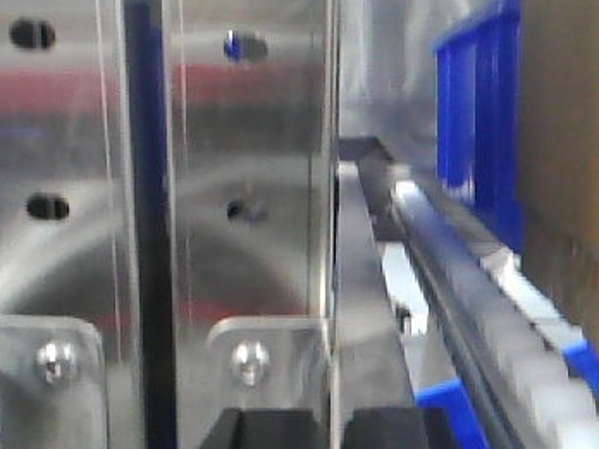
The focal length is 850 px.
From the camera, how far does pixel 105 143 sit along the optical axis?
0.251m

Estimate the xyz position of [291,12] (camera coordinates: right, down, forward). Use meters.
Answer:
(-0.002, -0.061, 0.243)

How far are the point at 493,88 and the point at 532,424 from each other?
38.7 centimetres

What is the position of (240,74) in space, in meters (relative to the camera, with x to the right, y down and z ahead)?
(-0.018, -0.044, 0.251)

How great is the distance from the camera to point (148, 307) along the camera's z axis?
0.271m

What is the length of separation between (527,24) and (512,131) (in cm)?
9.1

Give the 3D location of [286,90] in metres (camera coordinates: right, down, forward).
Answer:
(-0.004, -0.040, 0.251)

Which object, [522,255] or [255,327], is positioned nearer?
[255,327]

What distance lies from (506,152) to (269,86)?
38.2cm

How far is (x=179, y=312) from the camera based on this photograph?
271 mm

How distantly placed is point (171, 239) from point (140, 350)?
3.6cm

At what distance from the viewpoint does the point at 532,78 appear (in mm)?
482

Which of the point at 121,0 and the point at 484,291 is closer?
the point at 121,0

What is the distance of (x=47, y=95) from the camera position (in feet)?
0.811

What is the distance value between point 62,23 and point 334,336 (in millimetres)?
128

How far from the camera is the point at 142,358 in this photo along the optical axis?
0.890ft

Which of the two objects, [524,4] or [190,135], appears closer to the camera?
[190,135]

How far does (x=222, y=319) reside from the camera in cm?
27.8

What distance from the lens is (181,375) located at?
276mm

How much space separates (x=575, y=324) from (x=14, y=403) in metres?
0.273

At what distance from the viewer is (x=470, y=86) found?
706mm
